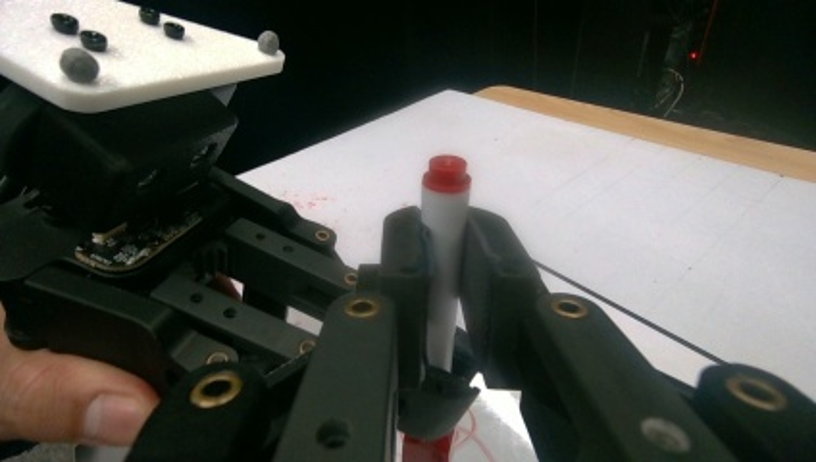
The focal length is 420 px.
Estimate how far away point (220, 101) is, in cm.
10.5
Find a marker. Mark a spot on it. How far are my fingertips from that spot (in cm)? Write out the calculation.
Where the fingertips would meet: at (440, 255), depth ≈ 11.2 cm
Marker: at (445, 179), depth ≈ 9.5 cm
Ahead = object depth - fingertip depth = 9.5 - 11.2 = -1.7 cm
Right of the fingertips ≈ 0.0 cm
Down from the fingertips ≈ -1.8 cm
Distance = √(ahead² + right² + down²) = √((-1.7)² + 0.0² + (-1.8)²) = 2.5 cm
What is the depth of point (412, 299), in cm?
8.1
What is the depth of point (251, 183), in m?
0.45
